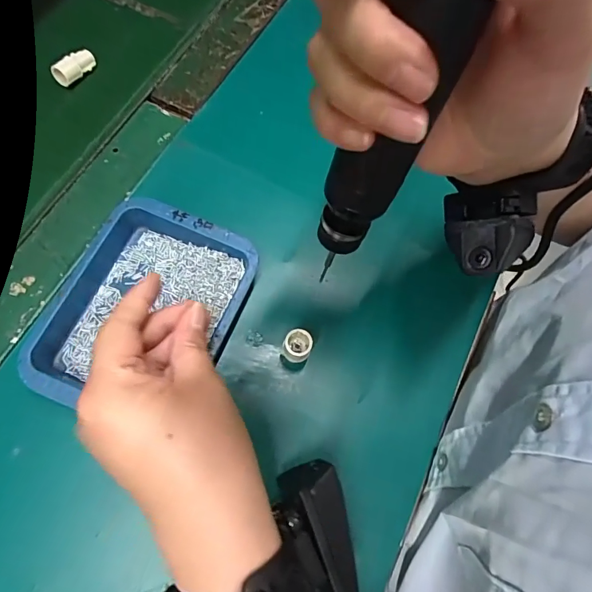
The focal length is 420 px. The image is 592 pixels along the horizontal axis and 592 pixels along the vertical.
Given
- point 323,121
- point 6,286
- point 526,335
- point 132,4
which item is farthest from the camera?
point 132,4

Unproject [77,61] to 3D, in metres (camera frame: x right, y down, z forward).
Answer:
(-0.203, -0.218, 0.390)

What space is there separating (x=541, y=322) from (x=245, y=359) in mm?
197

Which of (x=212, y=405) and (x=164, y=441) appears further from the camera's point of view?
(x=212, y=405)

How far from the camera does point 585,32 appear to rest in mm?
117

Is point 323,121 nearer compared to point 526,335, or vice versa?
point 323,121

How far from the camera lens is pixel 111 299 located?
12.52 inches

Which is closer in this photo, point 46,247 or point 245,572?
point 245,572

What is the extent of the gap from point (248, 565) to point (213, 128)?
0.337 metres

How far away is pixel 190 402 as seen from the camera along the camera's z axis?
196 millimetres

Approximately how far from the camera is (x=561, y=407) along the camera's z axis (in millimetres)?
175

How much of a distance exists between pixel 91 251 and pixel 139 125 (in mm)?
139

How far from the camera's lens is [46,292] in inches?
12.53

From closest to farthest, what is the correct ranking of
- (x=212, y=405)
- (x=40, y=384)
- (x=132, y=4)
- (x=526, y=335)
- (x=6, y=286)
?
1. (x=212, y=405)
2. (x=526, y=335)
3. (x=40, y=384)
4. (x=6, y=286)
5. (x=132, y=4)

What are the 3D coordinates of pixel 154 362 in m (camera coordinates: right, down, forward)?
(-0.080, 0.038, 0.238)

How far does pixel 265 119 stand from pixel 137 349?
0.263m

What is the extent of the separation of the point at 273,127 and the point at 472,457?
12.14 inches

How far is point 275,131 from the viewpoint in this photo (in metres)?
0.379

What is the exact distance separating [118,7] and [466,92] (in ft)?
1.451

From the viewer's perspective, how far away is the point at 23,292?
317 mm

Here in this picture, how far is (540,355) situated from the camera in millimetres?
212

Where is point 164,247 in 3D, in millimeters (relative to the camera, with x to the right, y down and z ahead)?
(-105, -39, 334)

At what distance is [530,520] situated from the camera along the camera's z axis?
0.159 metres
